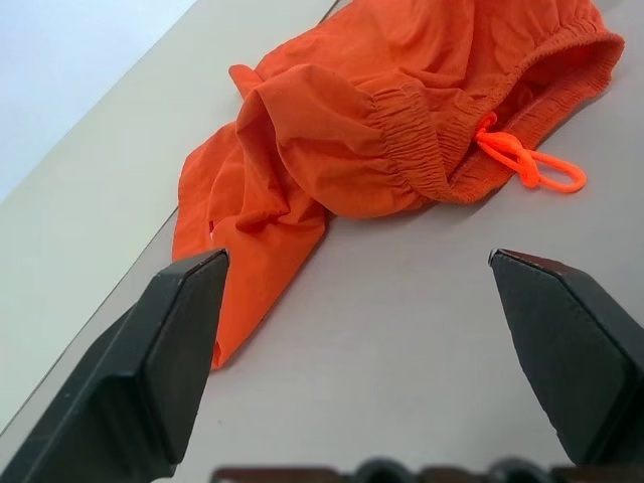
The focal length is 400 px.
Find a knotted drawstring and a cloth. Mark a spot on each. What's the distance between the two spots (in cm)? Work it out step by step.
Knotted drawstring: pixel (495, 143), depth ≈ 22.0 cm
Cloth: pixel (360, 115), depth ≈ 22.1 cm
Gap across the image ≈ 7.7 cm
Depth gap = 22.1 − 22.0 = 0.1 cm
Distance = √(gap across the image² + depth gap²) = √(7.7² + 0.1²) = 7.7 cm
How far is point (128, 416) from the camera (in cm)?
6.1
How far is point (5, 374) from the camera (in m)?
0.35
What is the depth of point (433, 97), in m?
0.23
